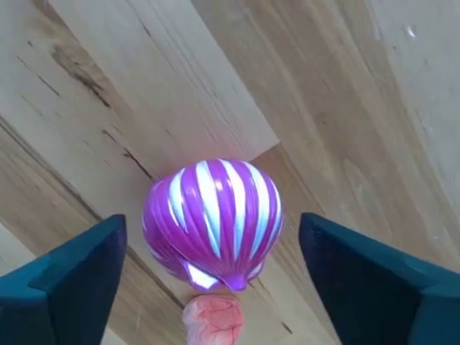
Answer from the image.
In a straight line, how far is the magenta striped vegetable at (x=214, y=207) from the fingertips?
14 mm
